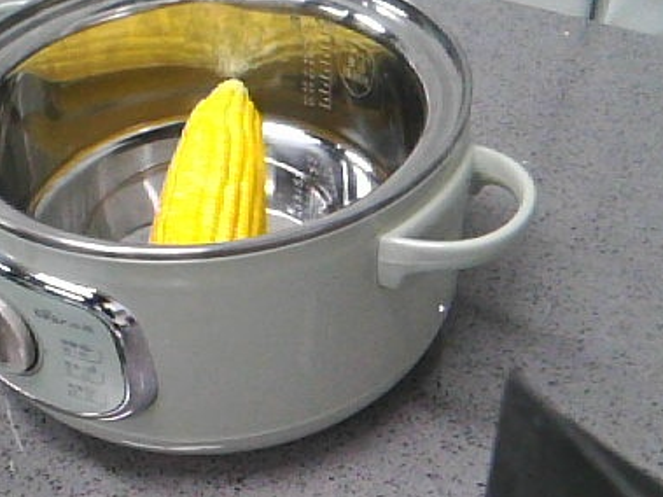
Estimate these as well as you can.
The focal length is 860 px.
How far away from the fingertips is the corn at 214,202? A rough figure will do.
about 27 centimeters
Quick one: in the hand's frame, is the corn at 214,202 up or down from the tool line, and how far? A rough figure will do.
down by 5 centimeters
